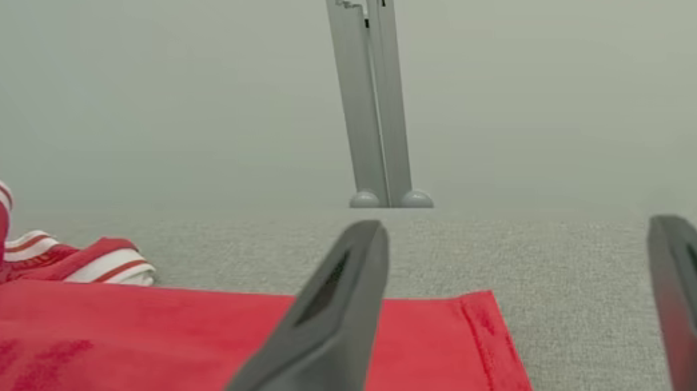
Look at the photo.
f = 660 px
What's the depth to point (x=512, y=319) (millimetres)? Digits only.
342

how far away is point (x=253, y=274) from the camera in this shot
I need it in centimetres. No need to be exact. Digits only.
43

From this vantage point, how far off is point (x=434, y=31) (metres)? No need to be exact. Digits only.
0.73

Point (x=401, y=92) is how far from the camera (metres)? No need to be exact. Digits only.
0.78

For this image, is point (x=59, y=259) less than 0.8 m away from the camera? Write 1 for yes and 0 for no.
1

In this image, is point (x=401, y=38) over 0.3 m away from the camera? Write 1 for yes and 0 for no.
1

